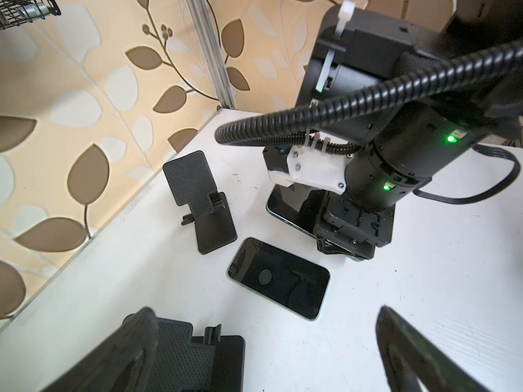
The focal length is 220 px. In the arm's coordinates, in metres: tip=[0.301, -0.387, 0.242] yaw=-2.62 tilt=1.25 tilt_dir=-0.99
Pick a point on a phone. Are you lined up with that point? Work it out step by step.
Phone: at (275, 273)
Where the gripper would land, going straight down: (301, 386)
Gap right in the image ~ -0.023 m
Gap up in the image ~ 0.125 m
Image right, in the arm's axes = (cos(yaw), sin(yaw)) = (cos(-2.62), sin(-2.62)) = (-0.867, -0.498)
Image up, in the arm's axes = (-sin(yaw), cos(yaw)) = (0.498, -0.867)
Move = gap right * image right + gap up * image up = -0.023 * (-0.867, -0.498) + 0.125 * (0.498, -0.867) = (0.082, -0.097) m
New position = tip + move = (0.301, -0.387) + (0.082, -0.097) = (0.383, -0.484) m
Distance to move = sqrt(0.082**2 + (-0.097)**2) = 0.127 m
Lined up (within 0.02 m)? 0.127 >= 0.02, so no
